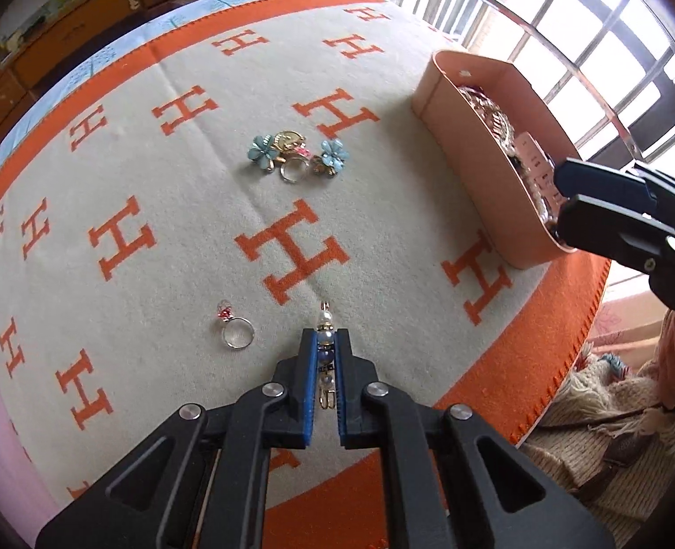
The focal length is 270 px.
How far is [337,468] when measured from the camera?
122 millimetres

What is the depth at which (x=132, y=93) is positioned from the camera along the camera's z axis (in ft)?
0.50

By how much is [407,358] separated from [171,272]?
0.457 feet

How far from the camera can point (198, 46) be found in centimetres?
17.2

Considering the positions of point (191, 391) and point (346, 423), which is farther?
point (191, 391)

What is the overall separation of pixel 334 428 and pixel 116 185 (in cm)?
20.9

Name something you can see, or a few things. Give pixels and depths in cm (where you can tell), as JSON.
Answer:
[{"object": "gold ring", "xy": [297, 159]}, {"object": "red stone", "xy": [226, 314], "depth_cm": 13.1}, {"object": "gold pearl pin", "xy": [323, 324], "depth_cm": 13.4}]

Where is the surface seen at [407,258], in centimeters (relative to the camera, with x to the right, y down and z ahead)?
(4.0, -0.9, 15.1)

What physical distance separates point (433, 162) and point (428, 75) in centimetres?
6.6

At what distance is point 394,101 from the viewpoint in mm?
178

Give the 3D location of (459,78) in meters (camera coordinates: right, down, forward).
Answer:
(0.106, -0.163, 0.167)

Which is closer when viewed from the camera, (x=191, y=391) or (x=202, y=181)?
(x=191, y=391)

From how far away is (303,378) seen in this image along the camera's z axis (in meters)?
0.09

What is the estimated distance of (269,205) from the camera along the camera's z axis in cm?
14.7

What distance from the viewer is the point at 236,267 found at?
0.450 ft

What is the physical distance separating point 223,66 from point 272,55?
0.145ft

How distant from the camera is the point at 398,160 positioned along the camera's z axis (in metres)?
0.17

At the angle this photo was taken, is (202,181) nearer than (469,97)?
Yes
